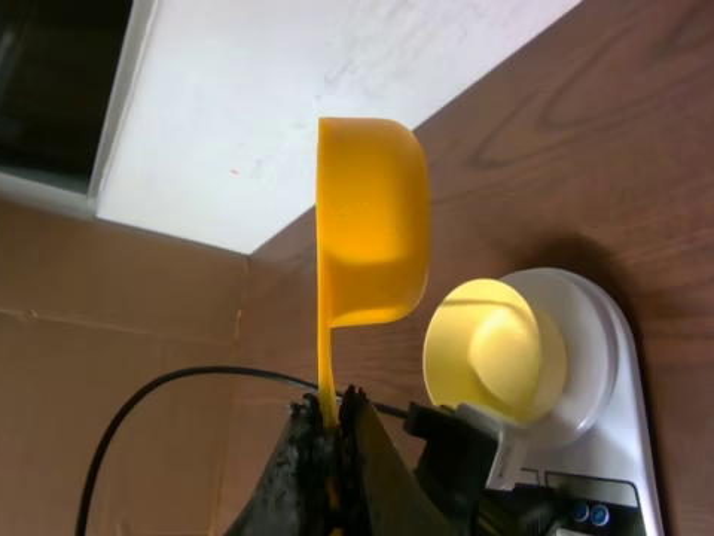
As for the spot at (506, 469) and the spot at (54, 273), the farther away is the spot at (54, 273).
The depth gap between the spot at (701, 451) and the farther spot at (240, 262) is 0.804 metres.
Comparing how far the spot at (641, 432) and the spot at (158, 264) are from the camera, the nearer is the spot at (641, 432).
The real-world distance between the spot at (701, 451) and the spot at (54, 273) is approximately 0.997 metres.
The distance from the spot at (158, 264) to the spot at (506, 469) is 0.893 metres.
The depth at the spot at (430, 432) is 0.323 metres.
